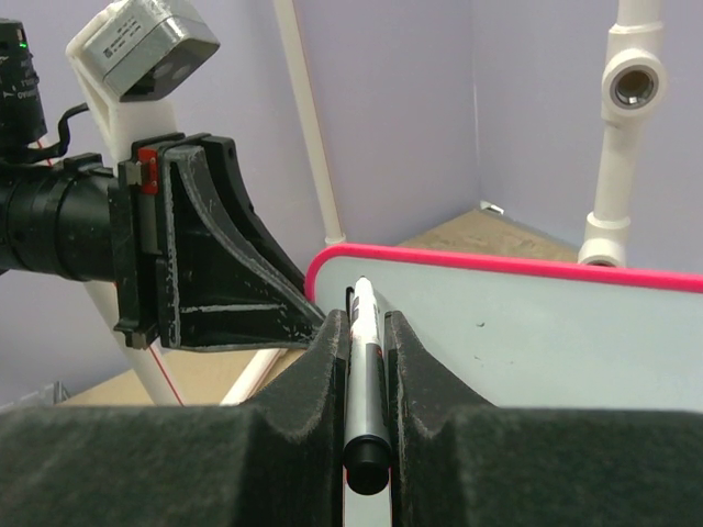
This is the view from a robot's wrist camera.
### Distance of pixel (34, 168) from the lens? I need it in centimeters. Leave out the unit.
24.3

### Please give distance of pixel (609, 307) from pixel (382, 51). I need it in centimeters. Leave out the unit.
59.6

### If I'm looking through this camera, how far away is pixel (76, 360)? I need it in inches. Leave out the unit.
25.8

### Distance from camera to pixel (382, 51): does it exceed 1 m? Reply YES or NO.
NO

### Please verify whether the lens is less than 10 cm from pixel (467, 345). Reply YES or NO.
NO

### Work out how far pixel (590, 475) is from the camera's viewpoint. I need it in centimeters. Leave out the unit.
3.0

